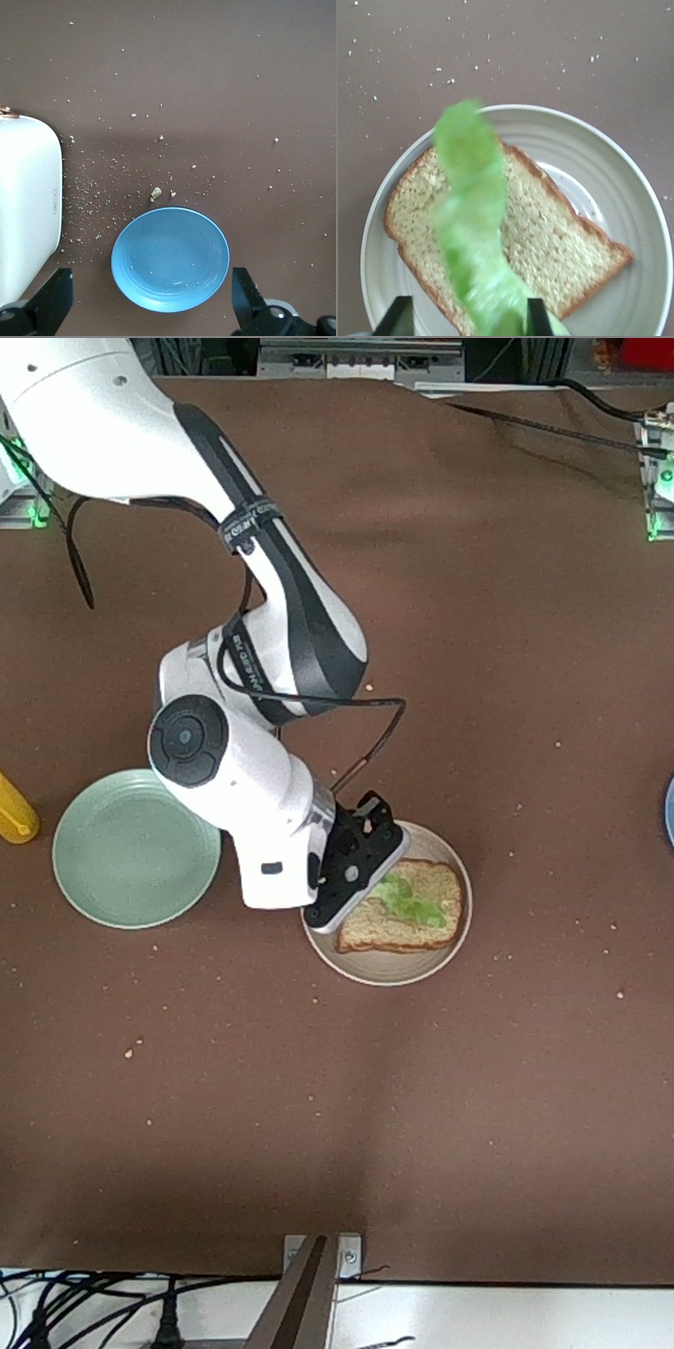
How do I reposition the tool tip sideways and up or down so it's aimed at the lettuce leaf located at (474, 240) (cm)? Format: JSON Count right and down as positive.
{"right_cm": 0.0, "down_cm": -2.9}
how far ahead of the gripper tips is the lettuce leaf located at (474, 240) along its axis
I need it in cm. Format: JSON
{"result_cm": 2.5}
